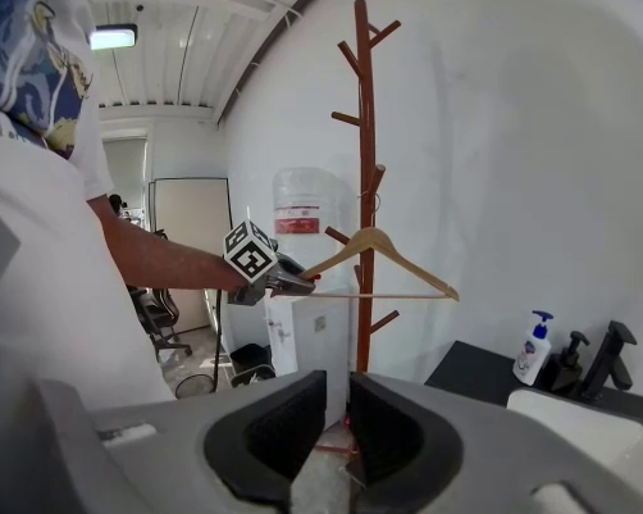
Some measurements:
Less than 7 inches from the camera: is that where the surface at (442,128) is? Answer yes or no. No.
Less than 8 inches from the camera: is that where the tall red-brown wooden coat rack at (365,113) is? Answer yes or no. No.
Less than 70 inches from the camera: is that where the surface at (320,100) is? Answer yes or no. Yes.
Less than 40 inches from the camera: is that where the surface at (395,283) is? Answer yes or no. Yes.
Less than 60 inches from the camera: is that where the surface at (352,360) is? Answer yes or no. Yes.
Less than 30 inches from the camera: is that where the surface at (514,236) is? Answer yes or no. Yes.
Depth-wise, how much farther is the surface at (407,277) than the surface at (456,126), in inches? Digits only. 7.3
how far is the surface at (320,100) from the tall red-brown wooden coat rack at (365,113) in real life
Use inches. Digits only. 26.7
